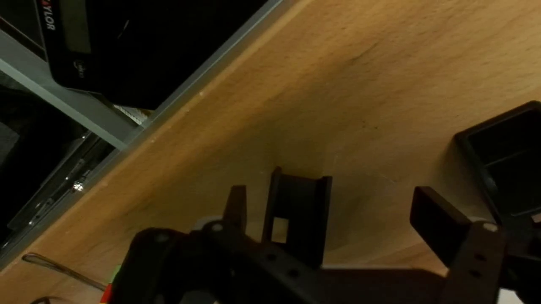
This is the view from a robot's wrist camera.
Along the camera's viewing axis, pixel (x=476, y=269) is 8.6 centimeters out.
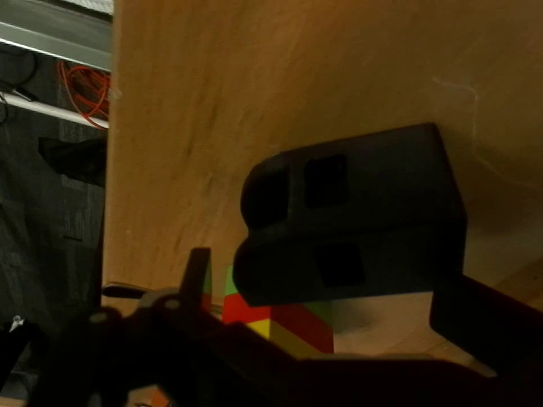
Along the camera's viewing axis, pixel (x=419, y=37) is 12.6 centimeters out.
